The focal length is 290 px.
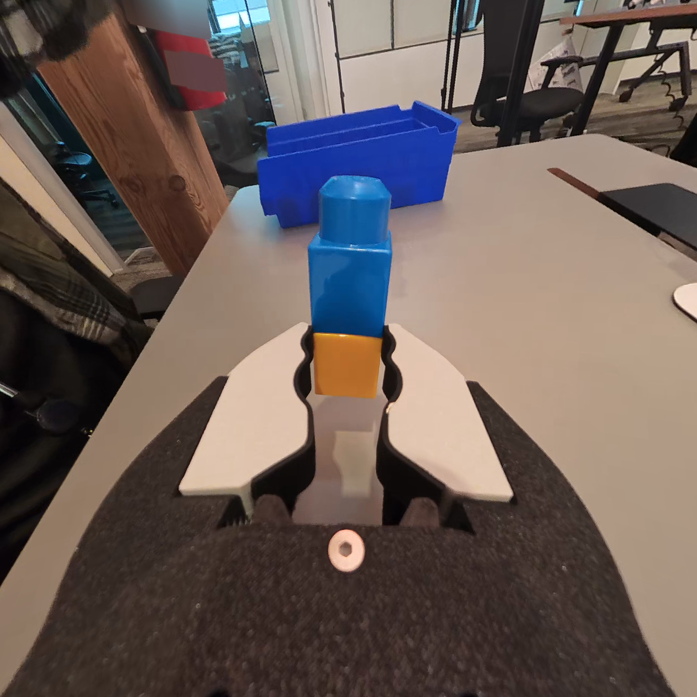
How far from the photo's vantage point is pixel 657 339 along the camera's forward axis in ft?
0.79

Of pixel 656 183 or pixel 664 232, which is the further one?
pixel 656 183

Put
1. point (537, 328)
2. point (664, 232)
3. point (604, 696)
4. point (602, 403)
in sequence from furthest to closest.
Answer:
point (664, 232) → point (537, 328) → point (602, 403) → point (604, 696)

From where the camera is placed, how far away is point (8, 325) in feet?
0.82

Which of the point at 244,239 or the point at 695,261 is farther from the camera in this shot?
the point at 244,239

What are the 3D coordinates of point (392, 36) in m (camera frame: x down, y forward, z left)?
(-3.990, 3.735, -0.568)

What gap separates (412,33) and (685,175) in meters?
5.00

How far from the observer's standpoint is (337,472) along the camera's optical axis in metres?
0.20

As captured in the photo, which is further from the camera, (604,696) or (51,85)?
(51,85)

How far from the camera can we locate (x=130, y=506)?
0.192 ft

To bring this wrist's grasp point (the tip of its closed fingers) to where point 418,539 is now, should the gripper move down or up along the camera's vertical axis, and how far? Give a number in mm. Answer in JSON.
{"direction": "down", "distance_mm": 42}

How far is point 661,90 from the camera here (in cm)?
354.9

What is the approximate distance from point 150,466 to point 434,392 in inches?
2.97

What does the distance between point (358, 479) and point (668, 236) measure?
0.45 meters

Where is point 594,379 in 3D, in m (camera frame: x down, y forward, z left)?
(0.023, 0.222, -0.187)

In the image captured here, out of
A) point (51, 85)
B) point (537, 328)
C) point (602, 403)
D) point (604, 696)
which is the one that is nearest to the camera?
point (604, 696)

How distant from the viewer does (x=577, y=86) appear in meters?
2.28

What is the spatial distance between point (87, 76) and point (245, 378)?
785 mm

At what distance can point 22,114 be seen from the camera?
8.789 feet

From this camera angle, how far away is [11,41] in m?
0.27

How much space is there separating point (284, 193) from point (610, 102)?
527.4cm

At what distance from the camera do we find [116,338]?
35.2 cm

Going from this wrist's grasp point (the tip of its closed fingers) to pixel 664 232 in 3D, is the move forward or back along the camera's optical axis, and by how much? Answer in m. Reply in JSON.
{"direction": "forward", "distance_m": 0.198}

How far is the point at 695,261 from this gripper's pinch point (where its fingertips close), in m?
0.41

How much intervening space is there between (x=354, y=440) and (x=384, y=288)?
0.442 feet

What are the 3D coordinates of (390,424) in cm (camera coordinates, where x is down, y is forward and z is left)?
(2.0, 7.7, -1.1)

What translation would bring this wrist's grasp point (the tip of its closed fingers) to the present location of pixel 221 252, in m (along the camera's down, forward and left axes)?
(-0.137, 0.302, 0.194)
